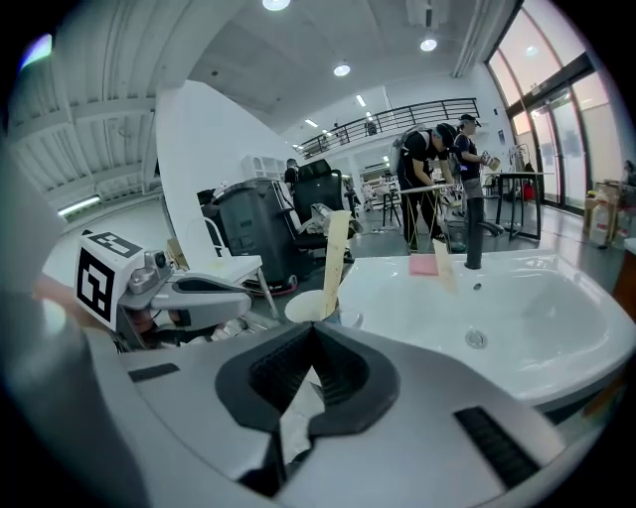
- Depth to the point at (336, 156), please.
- 4.79 meters.
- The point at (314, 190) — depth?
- 1.48 meters.
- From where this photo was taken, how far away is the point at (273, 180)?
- 1.30 meters.
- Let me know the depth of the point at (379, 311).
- 0.28 meters.
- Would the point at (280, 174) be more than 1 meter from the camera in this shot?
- Yep.
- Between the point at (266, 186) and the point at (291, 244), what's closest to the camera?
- The point at (266, 186).
